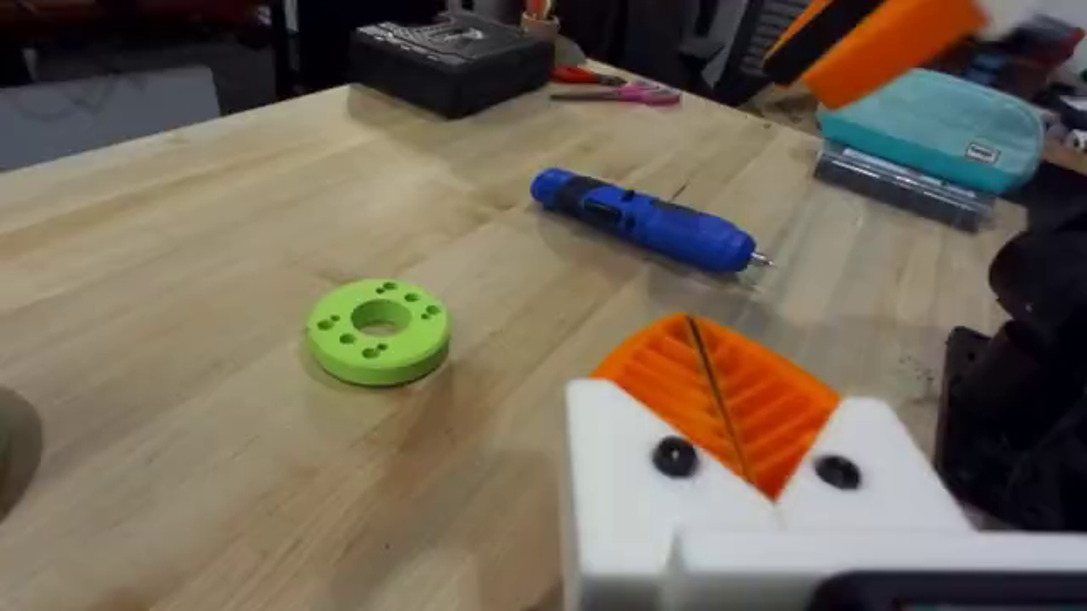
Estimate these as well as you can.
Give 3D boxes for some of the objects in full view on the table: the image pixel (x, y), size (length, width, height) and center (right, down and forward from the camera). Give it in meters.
green plastic ring: [364, 331]; [0.085, 0.080, 0.021]; [-0.105, 0.020, 0.397] m

